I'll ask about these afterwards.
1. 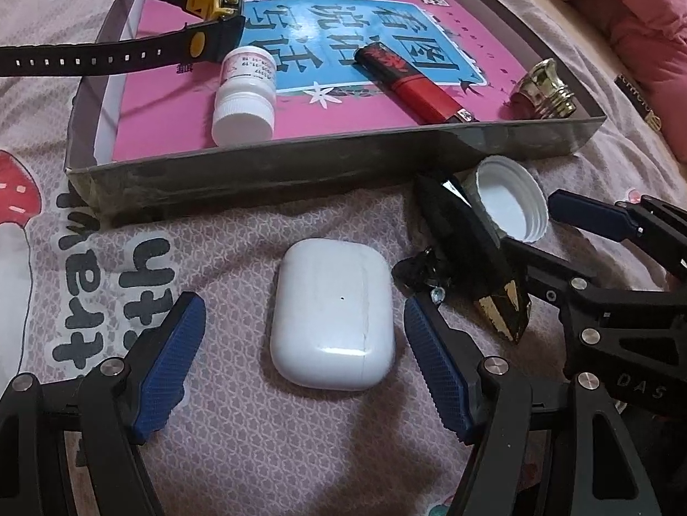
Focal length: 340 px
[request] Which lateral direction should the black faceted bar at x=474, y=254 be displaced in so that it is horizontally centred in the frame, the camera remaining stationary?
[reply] left
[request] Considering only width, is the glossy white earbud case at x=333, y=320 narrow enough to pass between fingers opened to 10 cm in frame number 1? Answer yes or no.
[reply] yes
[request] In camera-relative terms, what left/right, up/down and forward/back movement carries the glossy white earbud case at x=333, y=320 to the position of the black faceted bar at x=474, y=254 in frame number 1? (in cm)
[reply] right by 6 cm, up by 2 cm, forward by 2 cm
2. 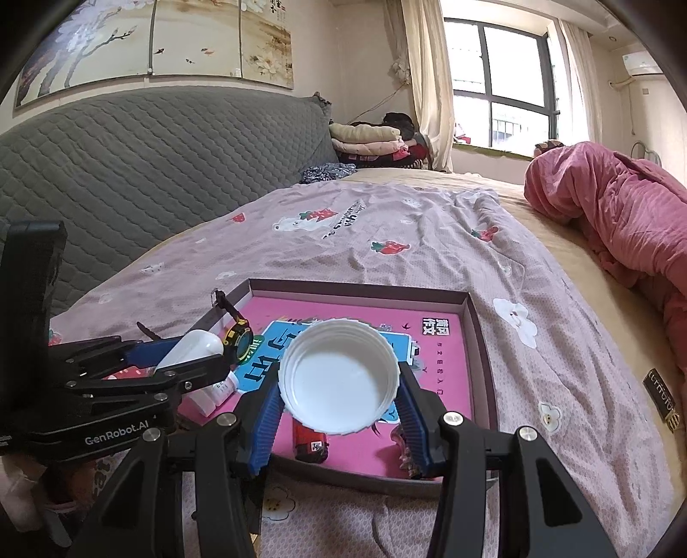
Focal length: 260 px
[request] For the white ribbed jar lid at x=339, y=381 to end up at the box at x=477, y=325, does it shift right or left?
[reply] right
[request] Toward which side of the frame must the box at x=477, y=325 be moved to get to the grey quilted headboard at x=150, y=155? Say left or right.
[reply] left
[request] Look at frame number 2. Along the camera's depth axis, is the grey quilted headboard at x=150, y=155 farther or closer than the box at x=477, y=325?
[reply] farther
